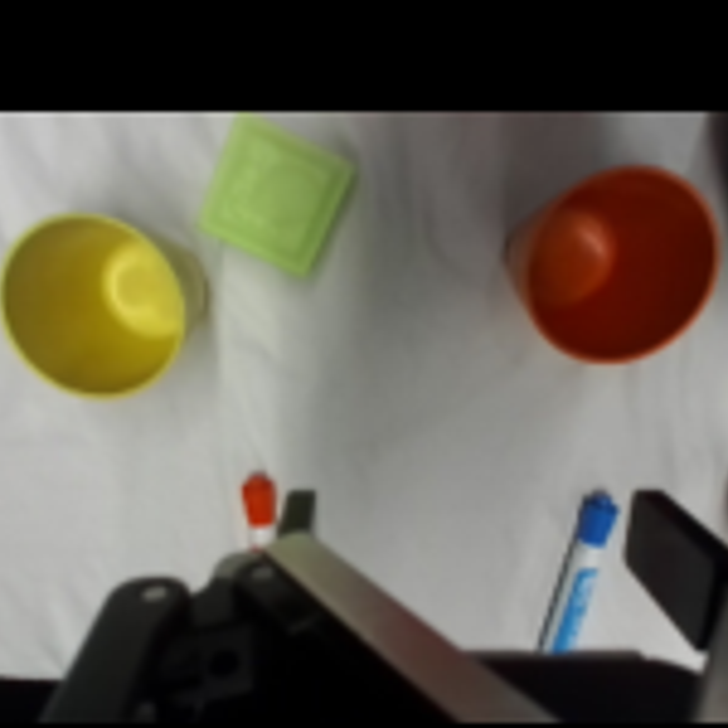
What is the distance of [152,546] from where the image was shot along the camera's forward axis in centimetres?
36.3

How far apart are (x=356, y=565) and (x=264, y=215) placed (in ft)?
0.728

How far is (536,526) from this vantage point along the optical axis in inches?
14.18

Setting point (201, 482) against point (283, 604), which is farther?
point (201, 482)

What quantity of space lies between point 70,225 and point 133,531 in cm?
19.3

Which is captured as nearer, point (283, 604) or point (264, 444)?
point (283, 604)

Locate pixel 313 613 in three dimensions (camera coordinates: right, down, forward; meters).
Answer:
(-0.008, 0.040, 0.090)

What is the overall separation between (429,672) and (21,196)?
339 millimetres

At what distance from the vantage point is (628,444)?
0.349m

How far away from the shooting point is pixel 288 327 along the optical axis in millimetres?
335

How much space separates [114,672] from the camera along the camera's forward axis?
0.077 m

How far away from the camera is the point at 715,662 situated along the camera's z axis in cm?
7.6

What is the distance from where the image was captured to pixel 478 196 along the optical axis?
0.322m

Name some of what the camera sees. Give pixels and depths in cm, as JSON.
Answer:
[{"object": "orange cup", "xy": [618, 264], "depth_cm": 31.8}, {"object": "yellow cup", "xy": [99, 303], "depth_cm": 32.5}, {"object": "green block", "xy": [283, 196], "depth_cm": 26.5}, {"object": "blue pen", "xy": [584, 565], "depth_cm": 35.8}]

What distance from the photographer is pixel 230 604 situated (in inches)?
3.98

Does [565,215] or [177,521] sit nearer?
[565,215]

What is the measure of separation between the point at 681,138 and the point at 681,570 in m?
0.269

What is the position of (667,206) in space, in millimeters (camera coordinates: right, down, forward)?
(133, -69, 267)
